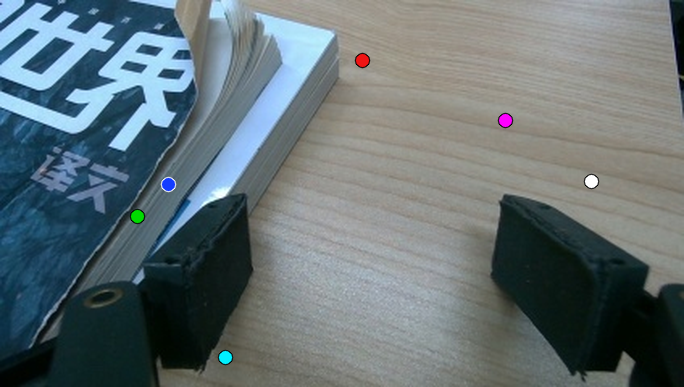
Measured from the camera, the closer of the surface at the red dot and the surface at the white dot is the surface at the white dot.
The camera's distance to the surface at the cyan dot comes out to 4 inches.
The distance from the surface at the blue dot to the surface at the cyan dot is 2 inches.
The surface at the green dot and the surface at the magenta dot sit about 5 inches from each other.
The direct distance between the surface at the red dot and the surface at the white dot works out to 4 inches.
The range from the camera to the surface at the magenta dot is 5 inches.
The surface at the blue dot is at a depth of 3 inches.
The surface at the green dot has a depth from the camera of 3 inches.
